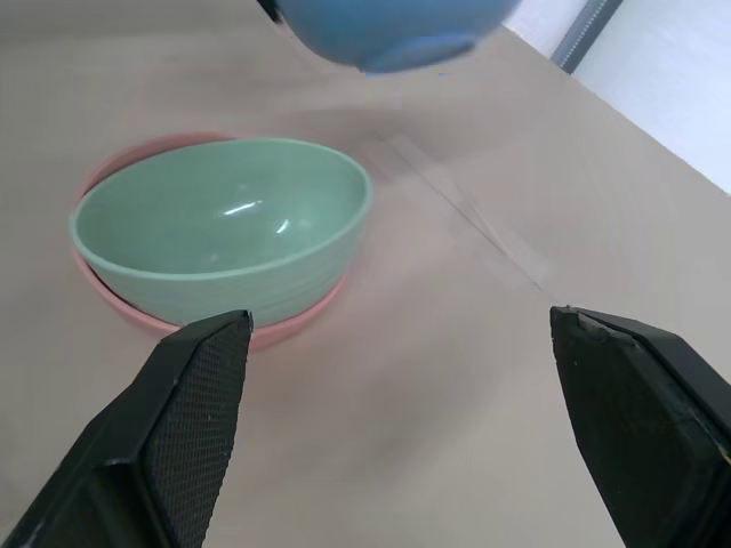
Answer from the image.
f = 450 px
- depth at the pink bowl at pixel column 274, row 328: 8.2 in
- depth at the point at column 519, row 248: 14.2 in
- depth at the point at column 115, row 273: 6.8 in
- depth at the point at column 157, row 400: 2.5 in
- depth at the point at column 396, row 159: 14.9 in
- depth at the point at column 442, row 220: 13.8 in
